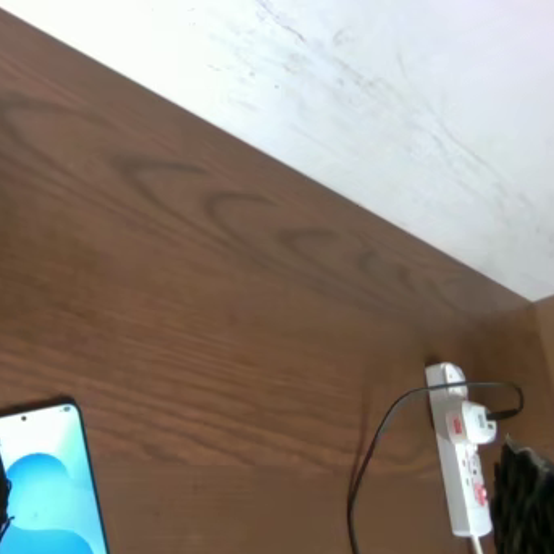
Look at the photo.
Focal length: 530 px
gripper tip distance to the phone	28.0 cm
